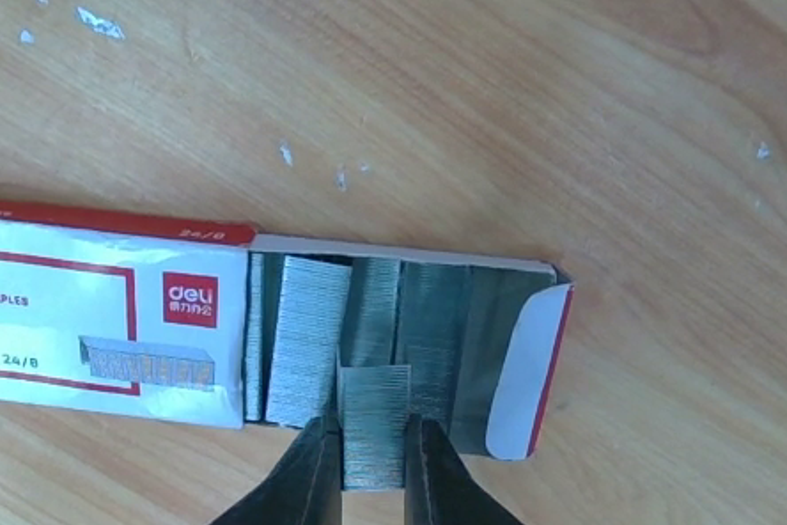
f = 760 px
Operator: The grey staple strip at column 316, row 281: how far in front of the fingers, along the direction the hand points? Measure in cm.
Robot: 1.4 centimetres
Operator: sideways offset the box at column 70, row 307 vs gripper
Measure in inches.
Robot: left 1.9 inches
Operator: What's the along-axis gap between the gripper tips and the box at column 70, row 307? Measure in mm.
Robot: 13 millimetres
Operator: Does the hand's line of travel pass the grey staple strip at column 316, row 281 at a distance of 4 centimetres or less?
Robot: yep
